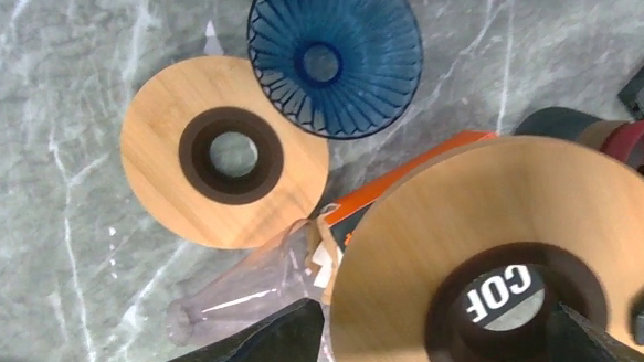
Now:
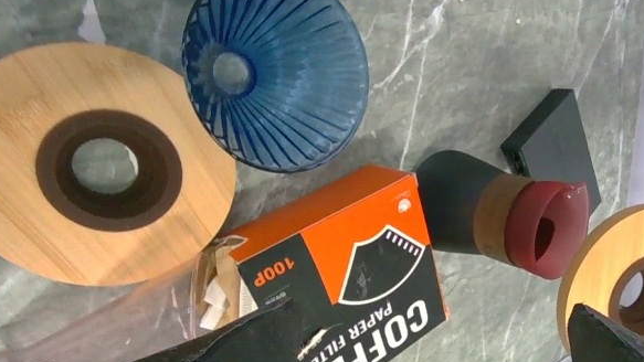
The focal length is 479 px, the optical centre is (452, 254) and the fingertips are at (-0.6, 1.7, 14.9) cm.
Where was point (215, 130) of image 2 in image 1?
[286, 108]
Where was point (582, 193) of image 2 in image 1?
out of view
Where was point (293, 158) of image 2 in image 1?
[359, 125]
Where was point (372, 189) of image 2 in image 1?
[450, 150]
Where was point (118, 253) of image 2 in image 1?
[242, 222]
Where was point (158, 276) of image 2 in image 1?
[270, 240]
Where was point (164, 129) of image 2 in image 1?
[264, 117]
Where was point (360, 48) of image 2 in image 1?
[410, 15]
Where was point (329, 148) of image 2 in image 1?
[394, 113]
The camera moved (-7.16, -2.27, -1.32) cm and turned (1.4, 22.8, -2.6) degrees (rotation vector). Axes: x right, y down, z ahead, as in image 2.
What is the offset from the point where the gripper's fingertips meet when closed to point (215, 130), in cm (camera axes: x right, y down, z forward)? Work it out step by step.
In image 1: (286, 108)
Lens distortion: small
Corrected for the turn = (286, 108) rotated by (-1.4, -22.8, 2.6) degrees = (35, 70)
Shift in x = 35 - 215 = -180 px
Pixels from centre = 35 - 452 = -417 px
Depth = (focal length * move right - pixels from centre * move ahead) / shift = (479 * (-7.16) - (-417) * (-1.32)) / (-180) = (-3429.64 - 550.44) / (-180) = -3980.08 / (-180) = 22.1 cm
Right of the camera = (x - centre x) * depth / focal length = (215 - 452) * 22.1 / 479 = -10.9 cm
Down from the camera = (y - centre y) * depth / focal length = (130 - 254) * 22.1 / 479 = -5.7 cm
From the fingertips = (right, down, depth) - fingertips = (-10.9, -5.7, 22.1) - (-0.6, 1.7, 14.9) = (-10.3, -7.4, 7.2) cm
Between the fingers? no
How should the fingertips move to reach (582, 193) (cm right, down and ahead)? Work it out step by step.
In image 1: out of view, so can't triangulate
Depth by eye ≈ 35.5 cm
Right of the camera = (x - centre x) * depth / focal length = (582 - 452) * 35.5 / 479 = 9.6 cm
Down from the camera = (y - centre y) * depth / focal length = (193 - 254) * 35.5 / 479 = -4.5 cm
From the fingertips = (right, down, depth) - fingertips = (9.6, -4.5, 35.5) - (-0.6, 1.7, 14.9) = (10.2, -6.2, 20.6) cm
Between the fingers? no
